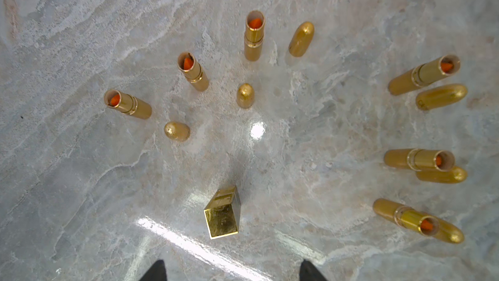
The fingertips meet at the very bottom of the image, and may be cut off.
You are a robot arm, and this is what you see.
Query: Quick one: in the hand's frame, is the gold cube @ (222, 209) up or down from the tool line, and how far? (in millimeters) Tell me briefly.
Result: The gripper should go 21mm down.
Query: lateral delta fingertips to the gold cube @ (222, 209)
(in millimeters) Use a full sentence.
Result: Measured sideways from the fingers, the position of the gold cube @ (222, 209) is 11mm left.
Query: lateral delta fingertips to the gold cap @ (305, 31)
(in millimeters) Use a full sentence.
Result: Measured sideways from the fingers, the position of the gold cap @ (305, 31) is 63mm right.
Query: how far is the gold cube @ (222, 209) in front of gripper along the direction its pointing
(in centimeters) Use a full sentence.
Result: The fingertips would draw level with the gold cube @ (222, 209) after a forward move of 6.3cm.
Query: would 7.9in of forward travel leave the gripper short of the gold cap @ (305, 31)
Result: No.
